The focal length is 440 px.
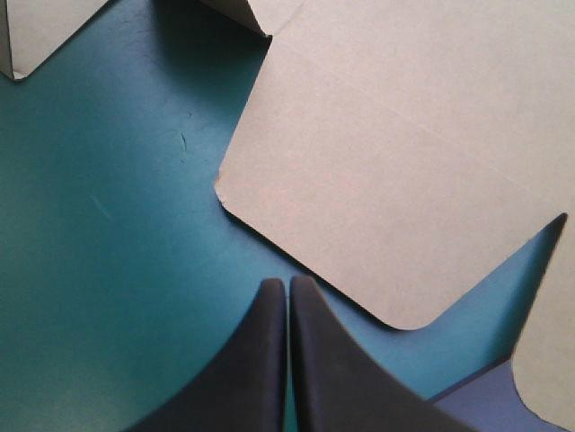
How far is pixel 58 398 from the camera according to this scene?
20.2 centimetres

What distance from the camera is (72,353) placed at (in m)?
0.208

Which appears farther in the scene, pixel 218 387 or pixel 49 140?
pixel 49 140

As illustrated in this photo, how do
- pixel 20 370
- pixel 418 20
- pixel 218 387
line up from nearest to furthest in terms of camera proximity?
pixel 218 387 < pixel 20 370 < pixel 418 20

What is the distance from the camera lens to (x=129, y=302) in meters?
0.216

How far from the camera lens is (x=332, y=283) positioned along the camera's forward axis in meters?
0.220

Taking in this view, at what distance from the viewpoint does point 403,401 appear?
0.065m

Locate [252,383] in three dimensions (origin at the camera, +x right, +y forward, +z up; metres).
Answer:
(-0.005, 0.070, -0.030)

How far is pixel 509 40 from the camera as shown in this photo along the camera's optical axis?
27.0 centimetres

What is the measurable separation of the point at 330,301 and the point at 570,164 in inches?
5.98

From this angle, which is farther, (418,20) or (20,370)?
(418,20)

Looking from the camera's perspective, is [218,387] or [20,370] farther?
[20,370]

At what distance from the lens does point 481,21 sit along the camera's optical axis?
0.898 ft

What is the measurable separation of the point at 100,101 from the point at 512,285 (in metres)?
0.240

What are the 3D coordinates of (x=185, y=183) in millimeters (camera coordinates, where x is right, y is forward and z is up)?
(-52, 237, 6)

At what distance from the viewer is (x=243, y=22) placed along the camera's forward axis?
0.269 m

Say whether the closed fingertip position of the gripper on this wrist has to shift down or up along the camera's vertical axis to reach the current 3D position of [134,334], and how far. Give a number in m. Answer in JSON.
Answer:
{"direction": "down", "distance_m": 0.035}

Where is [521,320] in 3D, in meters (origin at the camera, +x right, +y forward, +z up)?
(0.115, 0.217, -0.061)

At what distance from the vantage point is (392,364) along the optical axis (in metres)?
0.209

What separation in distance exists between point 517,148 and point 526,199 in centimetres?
2.9

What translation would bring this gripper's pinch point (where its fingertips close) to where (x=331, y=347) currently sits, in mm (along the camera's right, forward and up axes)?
(7, -38, 3)

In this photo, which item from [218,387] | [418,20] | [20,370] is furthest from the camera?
[418,20]

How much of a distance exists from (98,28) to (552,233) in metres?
0.280

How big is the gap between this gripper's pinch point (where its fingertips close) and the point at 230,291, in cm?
10.3

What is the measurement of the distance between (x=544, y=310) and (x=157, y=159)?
210mm

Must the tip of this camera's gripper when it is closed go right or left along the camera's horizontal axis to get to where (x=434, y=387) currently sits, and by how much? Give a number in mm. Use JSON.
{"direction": "right", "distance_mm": 68}
